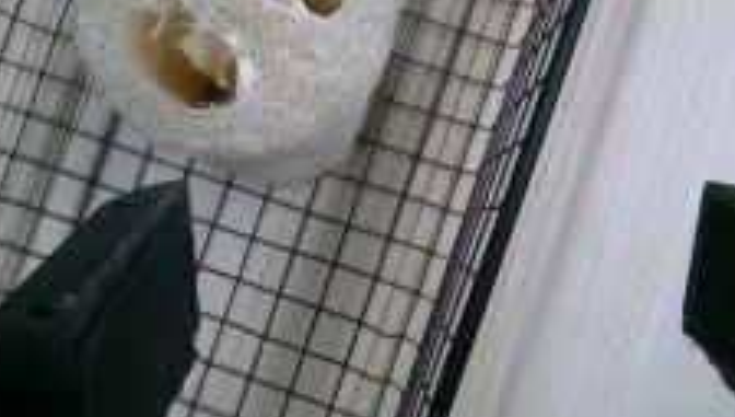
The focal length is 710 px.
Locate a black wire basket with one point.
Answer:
[539, 132]

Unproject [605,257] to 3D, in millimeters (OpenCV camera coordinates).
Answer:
(71, 14, 211)

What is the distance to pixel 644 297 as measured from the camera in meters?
0.21

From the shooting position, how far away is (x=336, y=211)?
8.39 inches

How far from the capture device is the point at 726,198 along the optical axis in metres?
0.09

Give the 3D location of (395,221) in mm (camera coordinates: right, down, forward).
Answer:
(8, 4, 212)

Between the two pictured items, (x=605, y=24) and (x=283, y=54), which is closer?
(x=283, y=54)

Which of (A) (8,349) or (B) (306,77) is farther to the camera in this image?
(B) (306,77)

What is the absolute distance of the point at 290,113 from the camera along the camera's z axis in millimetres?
139

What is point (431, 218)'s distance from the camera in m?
0.21

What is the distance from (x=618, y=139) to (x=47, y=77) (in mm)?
173

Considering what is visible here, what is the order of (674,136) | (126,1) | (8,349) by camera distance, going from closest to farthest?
(8,349), (126,1), (674,136)

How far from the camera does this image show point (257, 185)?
214mm

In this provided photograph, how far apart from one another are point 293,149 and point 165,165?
82 mm

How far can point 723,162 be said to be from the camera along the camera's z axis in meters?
0.21

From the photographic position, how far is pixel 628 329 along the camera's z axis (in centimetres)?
21.0

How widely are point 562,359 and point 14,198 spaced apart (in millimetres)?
171

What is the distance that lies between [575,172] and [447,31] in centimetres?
5.7
